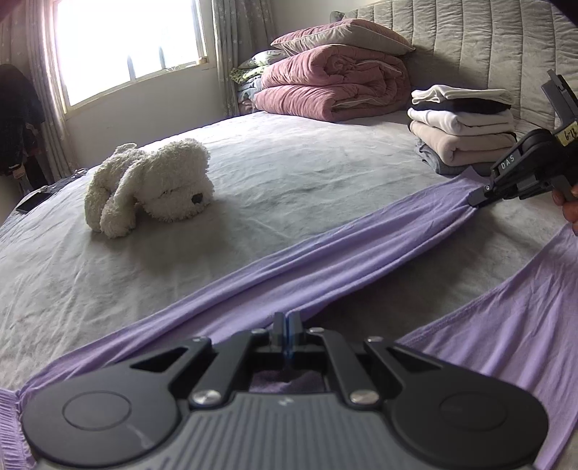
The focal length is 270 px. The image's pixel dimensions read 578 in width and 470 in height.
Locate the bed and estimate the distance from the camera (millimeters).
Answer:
[289, 174], 472 millimeters

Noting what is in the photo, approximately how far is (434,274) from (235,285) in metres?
0.18

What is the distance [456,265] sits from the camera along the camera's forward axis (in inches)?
9.02

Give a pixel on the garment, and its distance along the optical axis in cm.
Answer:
(325, 250), 26.4 cm

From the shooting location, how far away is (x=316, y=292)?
0.722ft

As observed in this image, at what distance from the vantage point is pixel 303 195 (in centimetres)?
39.2

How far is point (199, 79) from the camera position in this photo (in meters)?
1.93

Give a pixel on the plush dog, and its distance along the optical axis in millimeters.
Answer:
(152, 184), 346 millimeters

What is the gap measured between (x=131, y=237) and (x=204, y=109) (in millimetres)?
2185

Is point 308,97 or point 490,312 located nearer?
point 490,312

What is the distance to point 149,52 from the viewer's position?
1.71 m

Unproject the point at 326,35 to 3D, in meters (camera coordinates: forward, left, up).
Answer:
(0.825, -0.171, 0.896)

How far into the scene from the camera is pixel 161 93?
73.16 inches

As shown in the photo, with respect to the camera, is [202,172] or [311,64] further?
[311,64]

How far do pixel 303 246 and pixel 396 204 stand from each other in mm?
152

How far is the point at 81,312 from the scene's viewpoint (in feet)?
0.77

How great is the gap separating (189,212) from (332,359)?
35.4 centimetres

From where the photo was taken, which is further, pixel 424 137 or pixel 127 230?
pixel 424 137

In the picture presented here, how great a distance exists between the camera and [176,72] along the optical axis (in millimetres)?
1826

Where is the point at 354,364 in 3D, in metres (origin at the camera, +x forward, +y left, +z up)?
(0.076, -0.021, -0.033)
